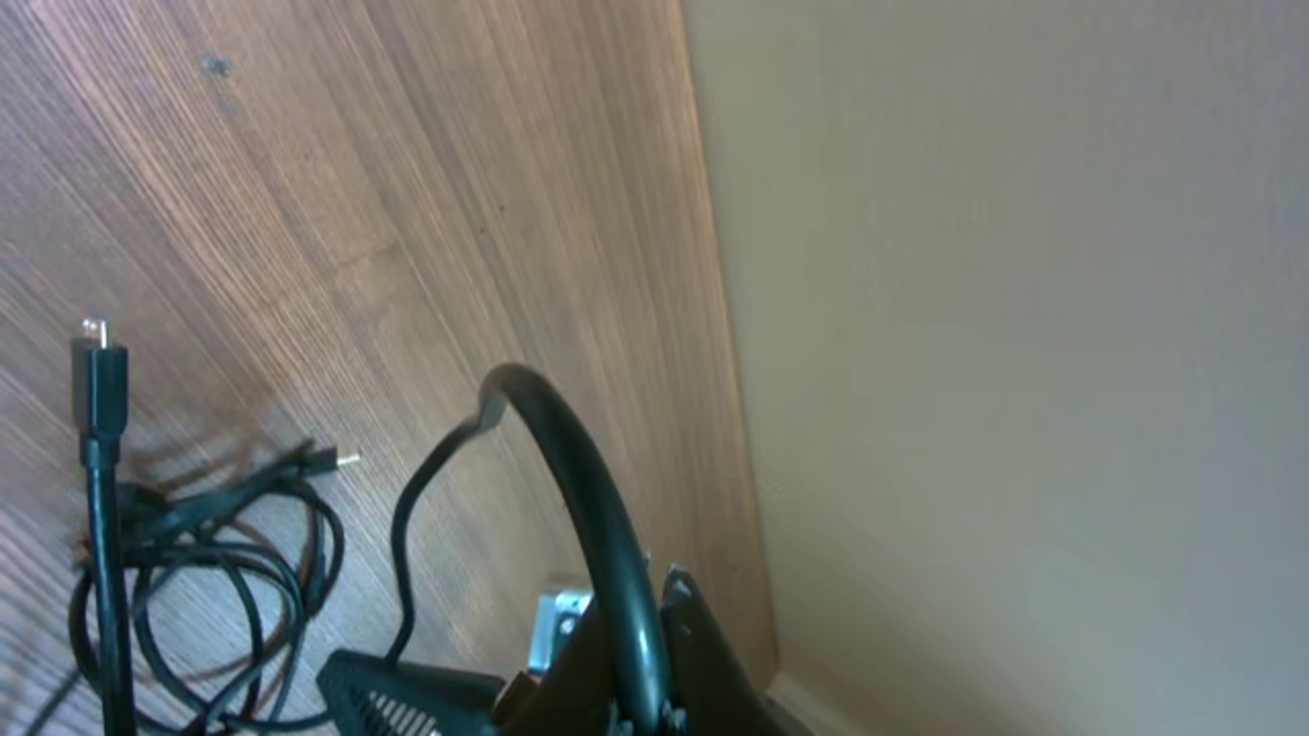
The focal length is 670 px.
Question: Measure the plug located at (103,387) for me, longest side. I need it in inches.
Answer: It comes to about 2.8 in.

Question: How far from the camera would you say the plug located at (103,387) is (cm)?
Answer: Approximately 30.9 cm.

